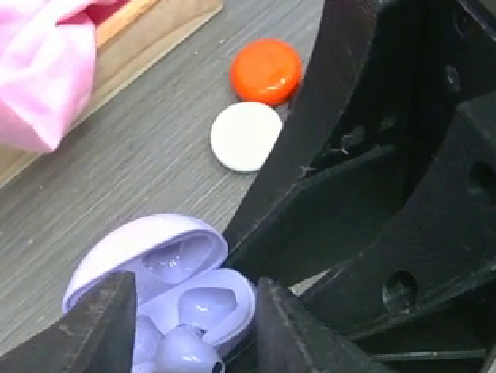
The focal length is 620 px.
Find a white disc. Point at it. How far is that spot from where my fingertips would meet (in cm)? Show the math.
Where the fingertips would meet: pixel (194, 289), depth ≈ 14.9 cm
White disc: pixel (246, 127), depth ≈ 41.4 cm
Forward = object depth - fingertip depth = 41.4 - 14.9 = 26.5 cm
Right of the fingertips ≈ 3.1 cm
Down from the fingertips ≈ -7.7 cm
Total distance = √(forward² + right² + down²) = √(26.5² + 3.1² + (-7.7)²) = 27.8 cm
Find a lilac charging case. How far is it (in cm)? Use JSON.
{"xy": [173, 251], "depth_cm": 16.5}
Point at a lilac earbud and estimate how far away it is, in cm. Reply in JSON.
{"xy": [187, 362], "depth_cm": 14.6}
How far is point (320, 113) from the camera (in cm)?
14.6
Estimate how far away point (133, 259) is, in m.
0.160
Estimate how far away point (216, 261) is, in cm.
16.9
